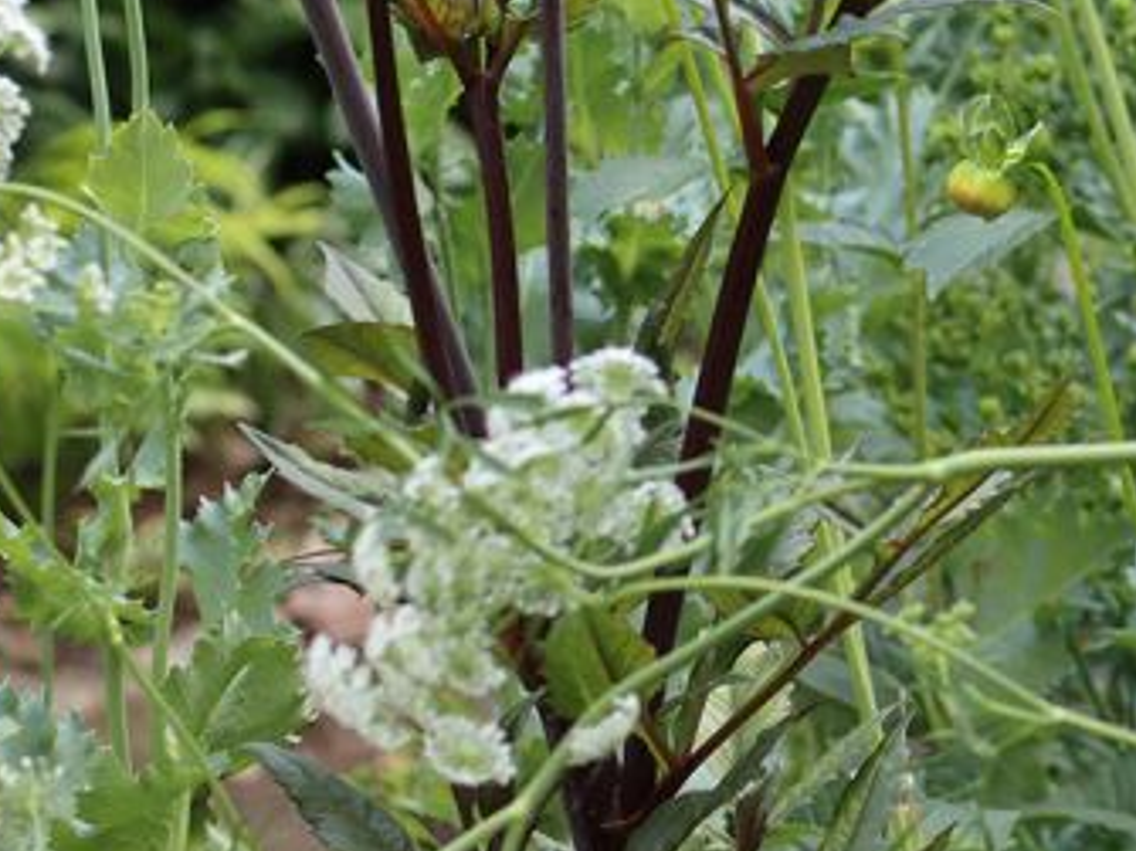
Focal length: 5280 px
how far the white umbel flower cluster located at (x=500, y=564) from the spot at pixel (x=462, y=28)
Going straight from the white umbel flower cluster located at (x=500, y=564) to the spot at pixel (x=462, y=28) covers 19.5 cm.
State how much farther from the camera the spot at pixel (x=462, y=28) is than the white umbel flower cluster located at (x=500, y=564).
Relative to the camera, the spot at pixel (x=462, y=28) is deeper than the white umbel flower cluster located at (x=500, y=564) by 16.5 cm.
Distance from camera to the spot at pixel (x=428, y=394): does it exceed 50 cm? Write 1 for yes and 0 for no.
1
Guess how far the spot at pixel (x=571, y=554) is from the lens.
The spot at pixel (x=571, y=554) lies at roughly 102.3 cm from the camera.
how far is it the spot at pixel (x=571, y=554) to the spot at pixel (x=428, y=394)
The Euclidean distance from the spot at pixel (x=571, y=554) to the spot at pixel (x=428, y=394) measures 14.2 cm.
